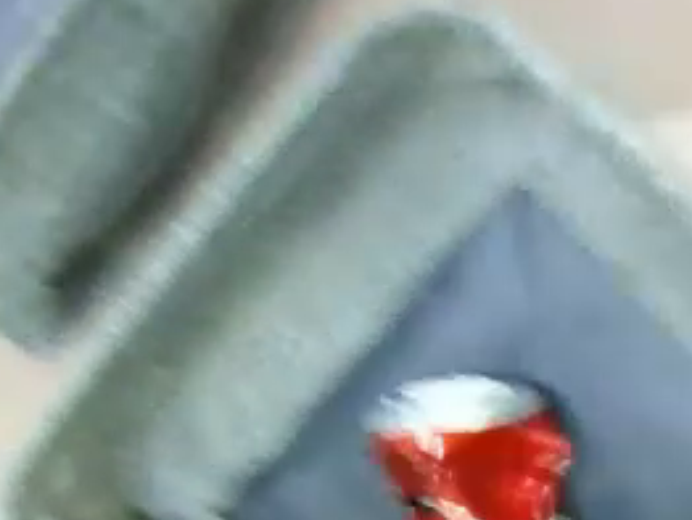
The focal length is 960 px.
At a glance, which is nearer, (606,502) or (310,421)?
(606,502)

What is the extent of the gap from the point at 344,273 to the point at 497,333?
0.054 metres

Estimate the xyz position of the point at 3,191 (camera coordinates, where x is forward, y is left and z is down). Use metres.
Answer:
(0.269, 0.100, -0.021)

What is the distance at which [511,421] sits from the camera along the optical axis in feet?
0.873

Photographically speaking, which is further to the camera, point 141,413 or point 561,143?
point 141,413

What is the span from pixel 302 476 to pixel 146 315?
0.094m

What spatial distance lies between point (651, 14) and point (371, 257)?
0.121 meters

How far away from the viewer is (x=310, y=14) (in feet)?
1.101

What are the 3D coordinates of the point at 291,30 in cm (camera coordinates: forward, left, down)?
(33.8, 1.8, -8.3)

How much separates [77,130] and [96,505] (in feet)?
0.448

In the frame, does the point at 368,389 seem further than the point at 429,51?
Yes

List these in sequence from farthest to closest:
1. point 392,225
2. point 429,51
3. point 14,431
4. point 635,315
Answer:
point 14,431, point 392,225, point 635,315, point 429,51

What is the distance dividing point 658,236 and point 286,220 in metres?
0.115

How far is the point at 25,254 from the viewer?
0.291 m

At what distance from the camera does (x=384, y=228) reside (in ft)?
1.016

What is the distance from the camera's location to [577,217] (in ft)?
0.946

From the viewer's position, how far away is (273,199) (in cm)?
28.1

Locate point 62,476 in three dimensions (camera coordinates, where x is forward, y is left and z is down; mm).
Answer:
(307, 95, 73)

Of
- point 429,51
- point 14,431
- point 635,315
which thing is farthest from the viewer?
point 14,431

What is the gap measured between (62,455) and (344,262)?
0.113 metres

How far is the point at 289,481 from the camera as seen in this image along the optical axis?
0.328 m

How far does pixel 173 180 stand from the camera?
35.4cm

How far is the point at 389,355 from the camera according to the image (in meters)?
0.315
